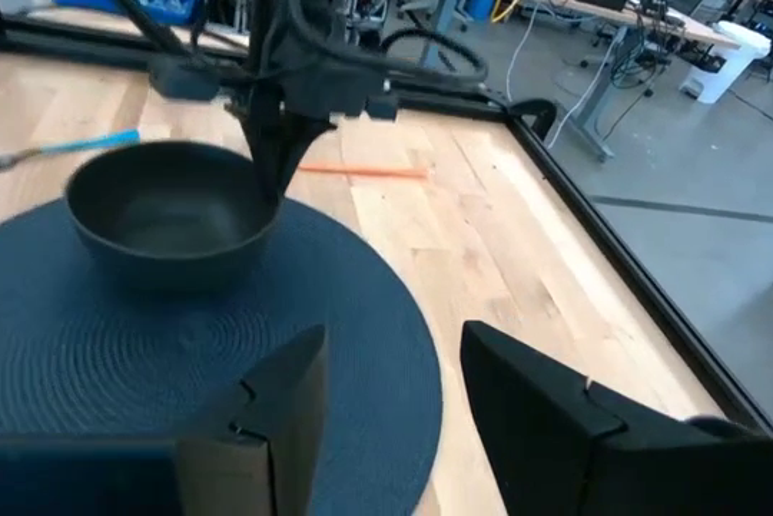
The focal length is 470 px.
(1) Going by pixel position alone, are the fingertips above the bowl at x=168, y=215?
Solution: no
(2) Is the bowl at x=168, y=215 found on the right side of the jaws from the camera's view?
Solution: no
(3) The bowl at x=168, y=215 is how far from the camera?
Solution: 0.394 m
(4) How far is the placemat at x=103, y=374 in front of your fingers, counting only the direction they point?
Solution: 0.165 m
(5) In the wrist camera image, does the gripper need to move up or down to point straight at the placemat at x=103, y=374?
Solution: down
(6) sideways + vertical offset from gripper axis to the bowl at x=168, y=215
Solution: left: 0.164 m and down: 0.046 m
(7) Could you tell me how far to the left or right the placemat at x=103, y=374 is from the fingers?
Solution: left: 0.173 m
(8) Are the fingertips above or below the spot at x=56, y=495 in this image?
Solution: above
